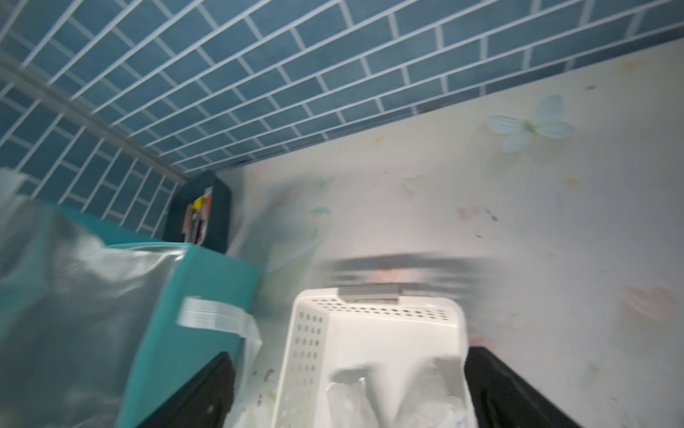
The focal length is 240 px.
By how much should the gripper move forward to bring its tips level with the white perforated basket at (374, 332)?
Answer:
roughly 182 mm
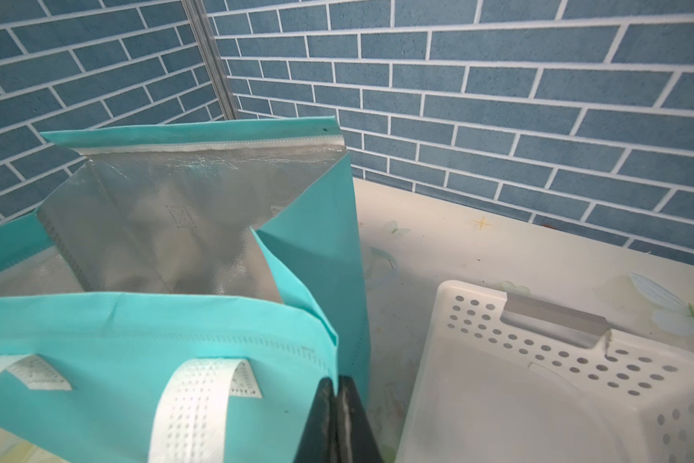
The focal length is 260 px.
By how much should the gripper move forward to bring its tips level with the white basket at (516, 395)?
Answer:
roughly 118 mm
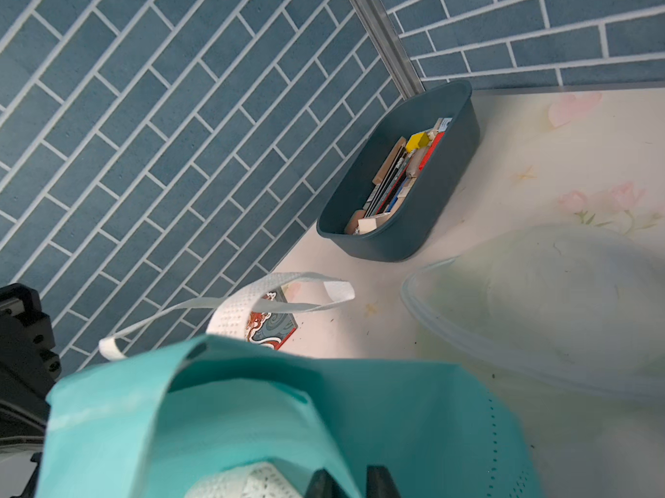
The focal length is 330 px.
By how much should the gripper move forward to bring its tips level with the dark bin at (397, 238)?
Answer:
roughly 313 mm
